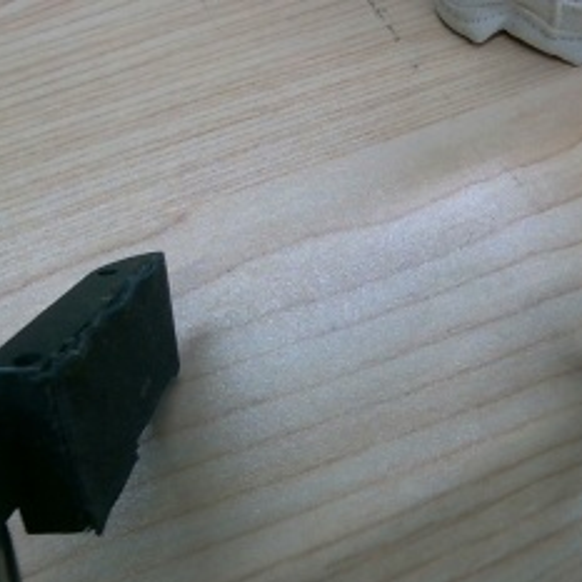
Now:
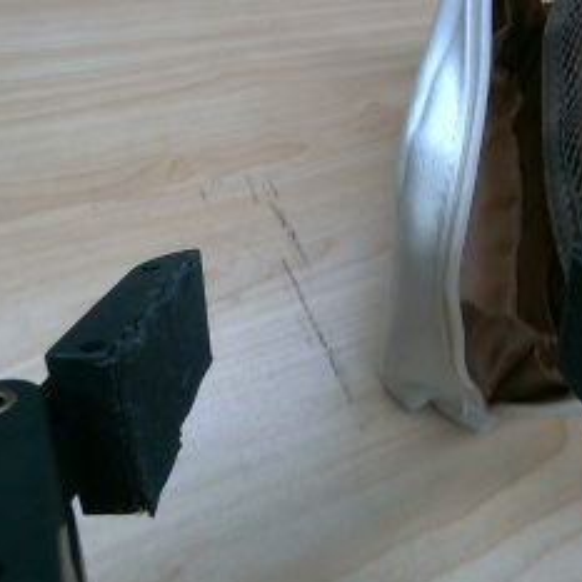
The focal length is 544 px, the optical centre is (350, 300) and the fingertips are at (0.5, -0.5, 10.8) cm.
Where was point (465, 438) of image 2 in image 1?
[557, 72]
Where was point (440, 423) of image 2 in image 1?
[522, 56]
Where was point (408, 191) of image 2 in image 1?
out of view
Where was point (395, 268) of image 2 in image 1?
out of view
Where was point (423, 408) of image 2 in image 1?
[495, 39]
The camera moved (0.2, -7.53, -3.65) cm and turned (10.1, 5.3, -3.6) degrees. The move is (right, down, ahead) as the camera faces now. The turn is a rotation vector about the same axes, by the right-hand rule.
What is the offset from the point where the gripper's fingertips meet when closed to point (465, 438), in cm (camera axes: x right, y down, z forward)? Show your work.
Match in image 1: (557, 72)
Lens distortion: small
Without the rotation = (557, 72) rotated by (-10.1, -5.3, 3.6) degrees = (502, 194)
Parallax in y = 194 - 438 = -244 px
Pixels from centre = 194 - 300 = -106 px
Depth = (focal length * move down - pixels from centre * move ahead) / parallax = (544 * (-7.53) - (-106) * (-3.65)) / (-244) = (-4096.32 - 386.9) / (-244) = -4483.22 / (-244) = 18.4 cm
Right of the camera = (x - centre x) * depth / focal length = (465 - 350) * 18.4 / 544 = 3.9 cm
Down from the camera = (y - centre y) * depth / focal length = (438 - 300) * 18.4 / 544 = 4.7 cm
Offset = (right, down, depth) - fingertips = (3.9, 4.7, 18.4) - (0.5, -0.5, 10.8) = (3.4, 5.2, 7.6) cm
If I closed now, would that point be between the fingertips? no
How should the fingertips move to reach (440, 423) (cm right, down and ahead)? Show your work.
Match in image 1: (522, 56)
Lens distortion: small
Without the rotation = (522, 56) rotated by (-10.1, -5.3, 3.6) degrees = (471, 177)
Parallax in y = 177 - 423 = -246 px
Pixels from centre = 177 - 300 = -123 px
Depth = (focal length * move down - pixels from centre * move ahead) / parallax = (544 * (-7.53) - (-123) * (-3.65)) / (-246) = (-4096.32 - 448.95) / (-246) = -4545.27 / (-246) = 18.5 cm
Right of the camera = (x - centre x) * depth / focal length = (440 - 350) * 18.5 / 544 = 3.1 cm
Down from the camera = (y - centre y) * depth / focal length = (423 - 300) * 18.5 / 544 = 4.2 cm
Offset = (right, down, depth) - fingertips = (3.1, 4.2, 18.5) - (0.5, -0.5, 10.8) = (2.6, 4.7, 7.7) cm
If I closed now, would that point be between the fingertips? no
